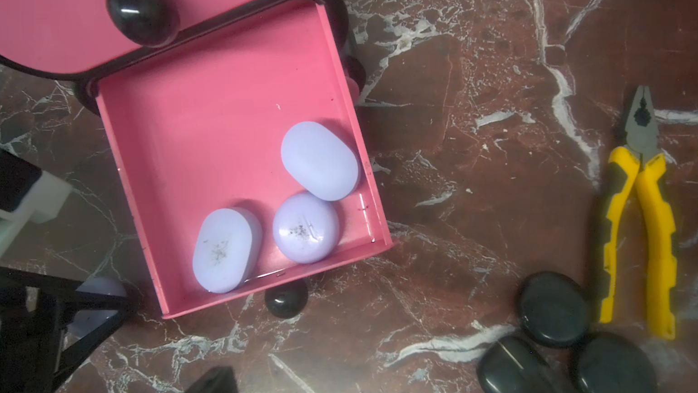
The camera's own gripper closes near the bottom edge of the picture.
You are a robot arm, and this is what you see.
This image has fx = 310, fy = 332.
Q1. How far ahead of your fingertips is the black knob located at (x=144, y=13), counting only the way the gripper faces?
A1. 11.3 cm.

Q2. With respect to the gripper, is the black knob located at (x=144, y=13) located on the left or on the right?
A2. Left.

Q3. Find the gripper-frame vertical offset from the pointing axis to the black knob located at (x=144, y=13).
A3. Up 10.0 cm.

